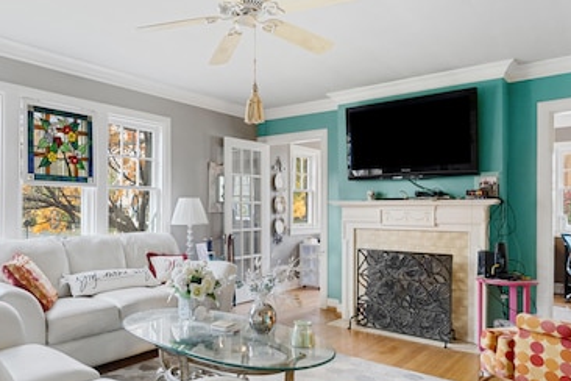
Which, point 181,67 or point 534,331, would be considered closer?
point 534,331

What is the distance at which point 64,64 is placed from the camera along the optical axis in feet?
12.7

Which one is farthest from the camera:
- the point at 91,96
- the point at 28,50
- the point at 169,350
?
the point at 91,96

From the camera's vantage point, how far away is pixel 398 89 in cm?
506

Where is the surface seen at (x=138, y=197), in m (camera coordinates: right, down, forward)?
(-1.62, 0.07, 4.76)

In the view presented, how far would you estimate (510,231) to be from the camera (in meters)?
4.66

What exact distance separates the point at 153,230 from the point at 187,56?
6.31ft

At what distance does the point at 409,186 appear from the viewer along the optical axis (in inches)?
199

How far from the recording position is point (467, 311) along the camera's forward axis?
4496 mm

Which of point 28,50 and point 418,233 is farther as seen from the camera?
point 418,233

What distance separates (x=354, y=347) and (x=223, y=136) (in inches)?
116

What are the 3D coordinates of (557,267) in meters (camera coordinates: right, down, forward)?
(3.76, 1.13, 7.31)

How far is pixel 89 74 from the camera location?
4120 mm

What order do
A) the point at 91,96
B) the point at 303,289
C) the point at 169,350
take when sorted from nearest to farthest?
the point at 169,350, the point at 91,96, the point at 303,289

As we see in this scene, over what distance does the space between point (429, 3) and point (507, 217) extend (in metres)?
2.33

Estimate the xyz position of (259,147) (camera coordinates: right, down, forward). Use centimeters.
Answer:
(-37, -55, 595)

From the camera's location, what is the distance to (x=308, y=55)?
4.08 metres

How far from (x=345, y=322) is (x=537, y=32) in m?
3.04

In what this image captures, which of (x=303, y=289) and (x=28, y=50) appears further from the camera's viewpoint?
(x=303, y=289)

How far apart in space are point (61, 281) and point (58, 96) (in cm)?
168

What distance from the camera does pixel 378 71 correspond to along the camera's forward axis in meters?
4.64

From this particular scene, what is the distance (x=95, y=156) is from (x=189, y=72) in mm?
1224

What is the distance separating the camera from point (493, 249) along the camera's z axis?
15.3ft
